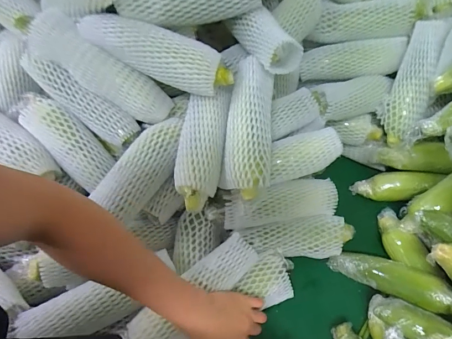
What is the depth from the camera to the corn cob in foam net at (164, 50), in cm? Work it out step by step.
Edges: (79, 22), (233, 82)
True size across the view ≈ 24.6 cm
Size in the image = √((233 - 79)² + (82 - 22)²) = 165 px
Focal length ≈ 320 px
Distance from the camera = focal length × true size / size in the image = 320 × 24.6 / 165 = 47.7 cm
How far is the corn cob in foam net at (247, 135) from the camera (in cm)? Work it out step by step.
Edges: (256, 57), (242, 198)
True size across the view ≈ 21.6 cm
Size in the image = √((256 - 242)² + (198 - 57)²) = 142 px
Distance from the camera = focal length × true size / size in the image = 320 × 21.6 / 142 = 48.7 cm
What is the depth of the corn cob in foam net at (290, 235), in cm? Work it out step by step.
Edges: (249, 244), (353, 226)
True size across the view ≈ 18.7 cm
Size in the image = √((353 - 249)² + (244 - 226)²) = 106 px
Distance from the camera = focal length × true size / size in the image = 320 × 18.7 / 106 = 56.5 cm
